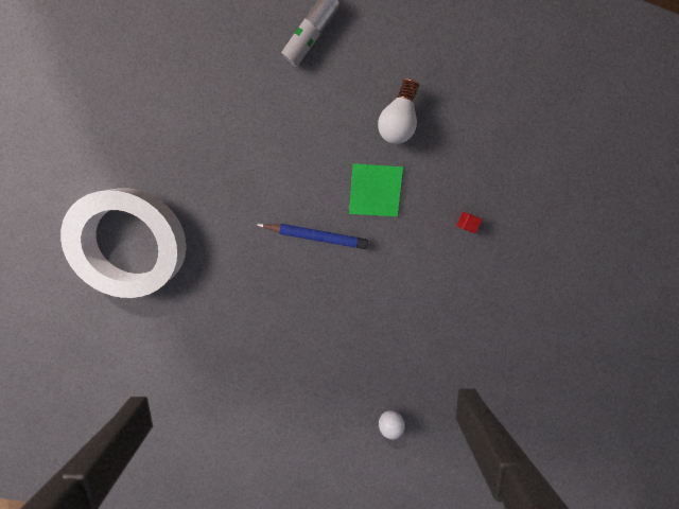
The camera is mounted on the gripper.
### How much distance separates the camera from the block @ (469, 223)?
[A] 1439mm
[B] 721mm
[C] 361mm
[C]

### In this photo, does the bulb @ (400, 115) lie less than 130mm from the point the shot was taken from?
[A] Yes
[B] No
[B]

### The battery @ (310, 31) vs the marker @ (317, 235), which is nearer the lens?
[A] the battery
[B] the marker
[A]

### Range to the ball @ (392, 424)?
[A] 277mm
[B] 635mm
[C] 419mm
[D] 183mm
[C]

